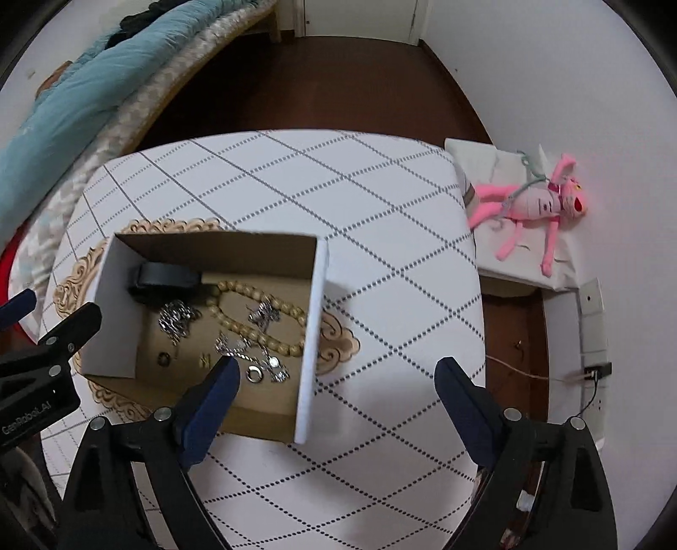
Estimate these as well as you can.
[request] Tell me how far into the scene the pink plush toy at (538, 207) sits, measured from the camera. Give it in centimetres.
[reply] Its depth is about 47.9 centimetres.
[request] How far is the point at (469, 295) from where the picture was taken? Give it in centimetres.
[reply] 21.7 centimetres.
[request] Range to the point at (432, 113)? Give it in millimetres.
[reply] Estimated at 949 millimetres.
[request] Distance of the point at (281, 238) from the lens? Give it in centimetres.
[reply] Approximately 15.6 centimetres.
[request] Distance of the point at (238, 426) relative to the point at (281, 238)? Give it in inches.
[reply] About 4.6 inches apart.
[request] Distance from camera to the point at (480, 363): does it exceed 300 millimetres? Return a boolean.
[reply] false
